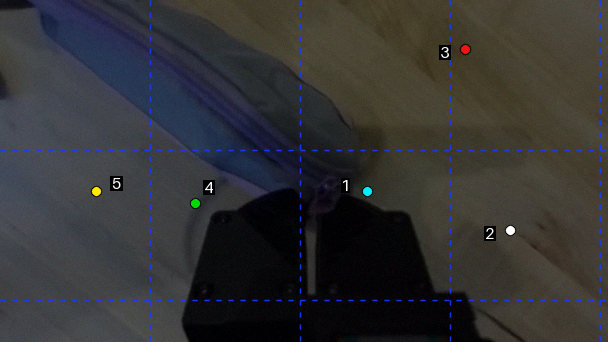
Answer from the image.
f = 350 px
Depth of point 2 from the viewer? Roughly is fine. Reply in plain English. Point 2 appears at a camera distance of 25 cm.
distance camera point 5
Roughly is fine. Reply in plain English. Along the camera's viewing axis, point 5 is 25 cm out.
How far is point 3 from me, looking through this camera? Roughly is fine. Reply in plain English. From where the picture was taken, point 3 is about 24 cm away.
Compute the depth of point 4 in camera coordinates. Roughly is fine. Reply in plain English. From the viewpoint of this photo, point 4 is 25 cm away.
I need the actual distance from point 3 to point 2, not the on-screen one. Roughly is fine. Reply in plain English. In the real scene, point 3 and point 2 are separated by 13 cm, point to point.
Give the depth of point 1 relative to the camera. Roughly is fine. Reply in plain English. The range from the camera to point 1 is 25 cm.
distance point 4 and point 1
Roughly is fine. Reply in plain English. The direct distance between point 4 and point 1 works out to 12 cm.
